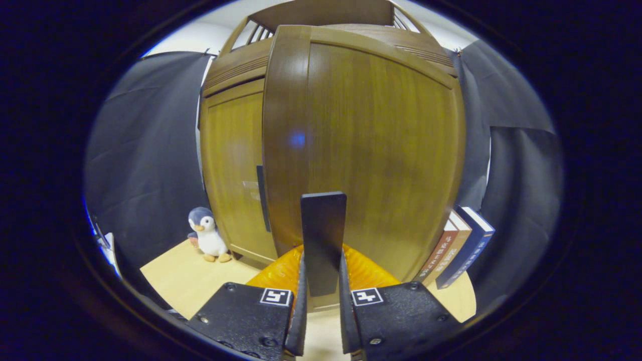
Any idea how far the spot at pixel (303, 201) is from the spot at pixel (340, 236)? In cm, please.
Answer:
4.3
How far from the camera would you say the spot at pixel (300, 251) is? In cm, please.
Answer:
12.6
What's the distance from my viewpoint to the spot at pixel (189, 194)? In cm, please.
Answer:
73.0
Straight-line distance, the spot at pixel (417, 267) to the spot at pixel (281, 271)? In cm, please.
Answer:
36.3
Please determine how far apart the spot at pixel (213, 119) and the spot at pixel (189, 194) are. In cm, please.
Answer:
73.3
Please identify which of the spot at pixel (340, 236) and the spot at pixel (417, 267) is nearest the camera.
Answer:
spot at pixel (340, 236)
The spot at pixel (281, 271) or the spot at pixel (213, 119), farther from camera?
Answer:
spot at pixel (213, 119)
